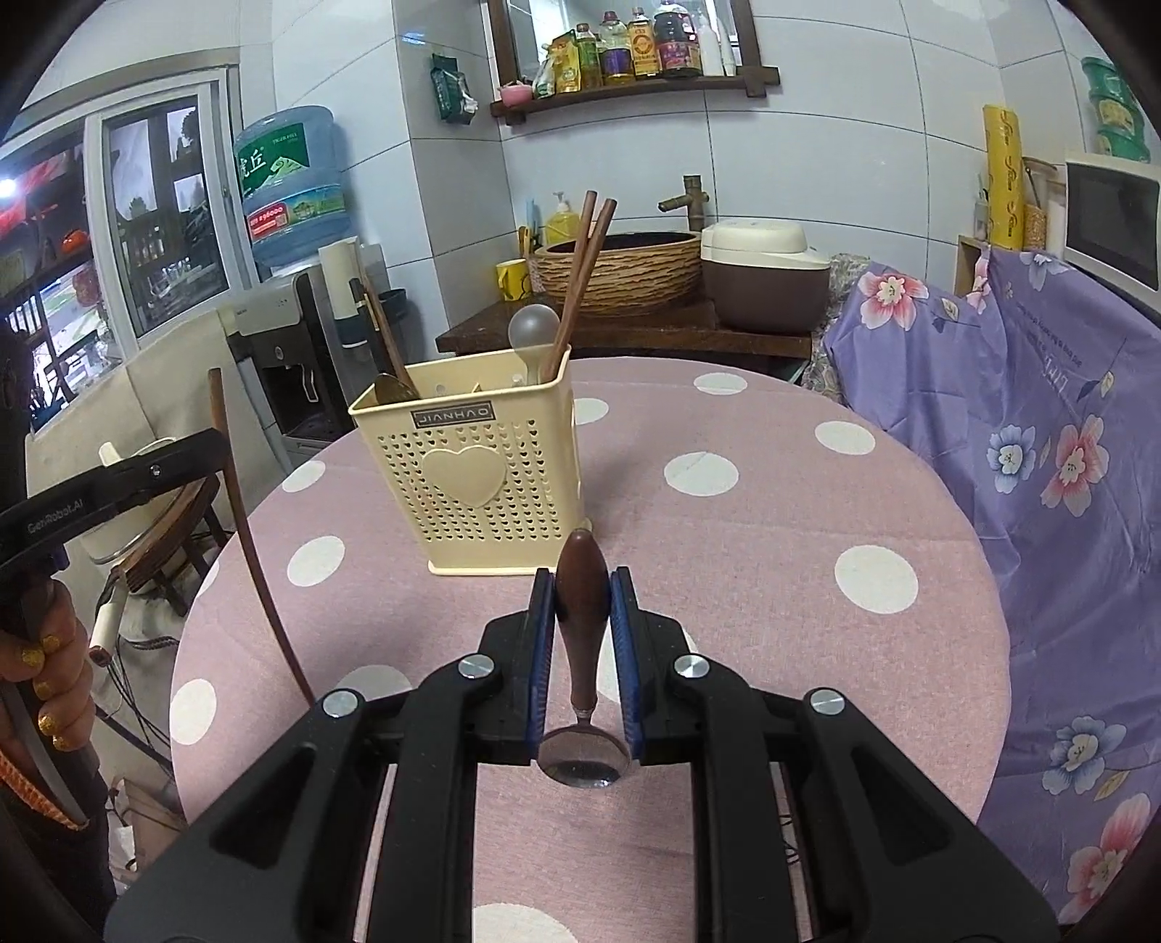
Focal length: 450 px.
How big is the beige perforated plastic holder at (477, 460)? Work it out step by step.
Physical size ≈ 17.1 cm
Edges: (455, 357), (482, 575)
Size in the image = √((482 - 455)² + (575 - 357)²) = 220 px
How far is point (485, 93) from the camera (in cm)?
92.9
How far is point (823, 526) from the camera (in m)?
0.334
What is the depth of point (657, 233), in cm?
101.9
